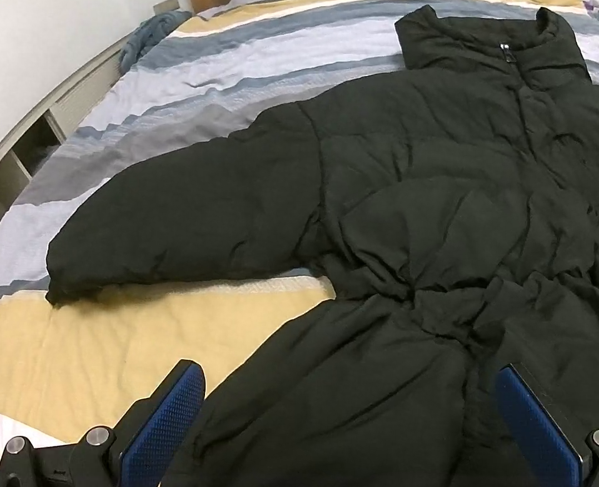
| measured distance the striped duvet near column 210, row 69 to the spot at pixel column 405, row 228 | 0.73 metres |
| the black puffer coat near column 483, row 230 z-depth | 0.19 metres |
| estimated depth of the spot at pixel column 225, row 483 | 0.14 metres |
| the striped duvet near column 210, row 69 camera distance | 0.73 metres |
